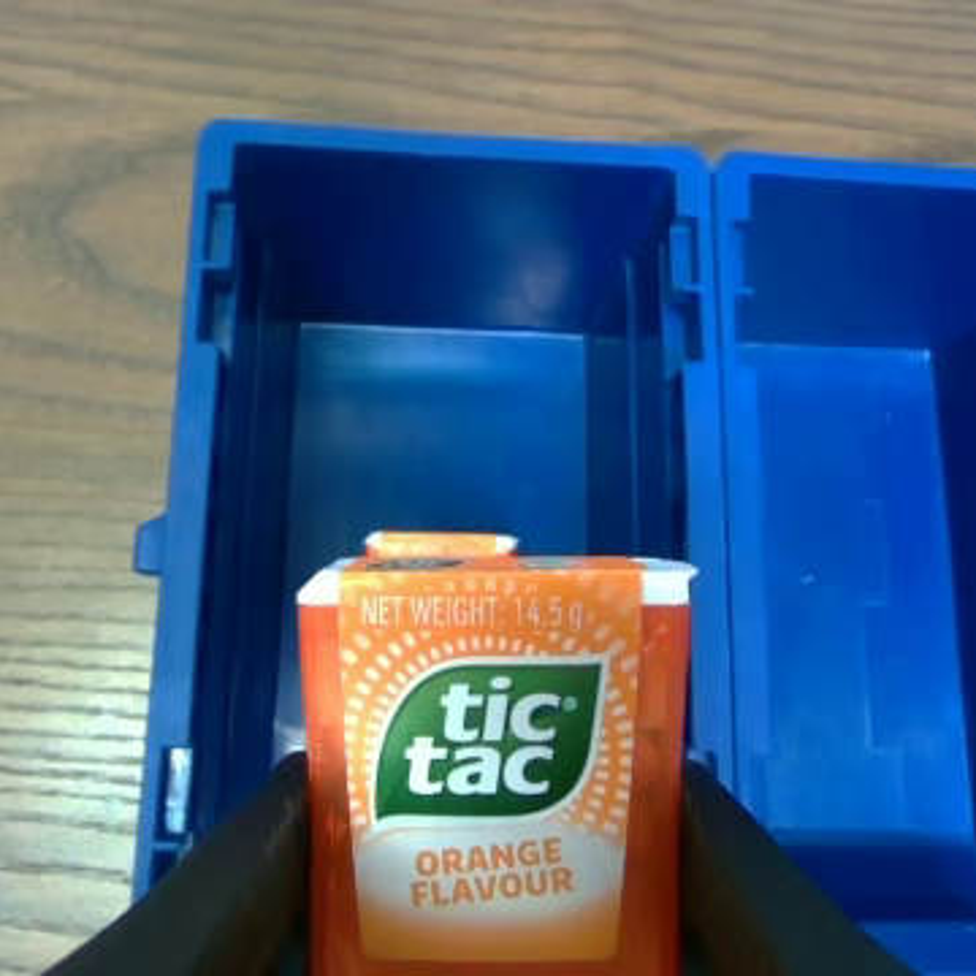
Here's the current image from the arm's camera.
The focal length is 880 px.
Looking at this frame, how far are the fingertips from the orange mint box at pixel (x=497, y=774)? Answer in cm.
about 1.9 centimetres
